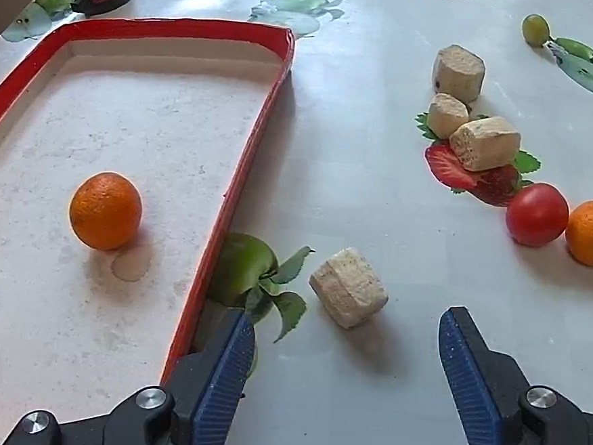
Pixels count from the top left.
The real-world width of the beige cut chunk at x=485, y=144 is close to 2.8 cm.
Of the orange at x=104, y=208 and the beige cut chunk at x=485, y=144, the one nearer the lens is the orange.
The segment joining the orange at x=104, y=208 and the beige cut chunk at x=485, y=144 has a length of 19.2 cm.
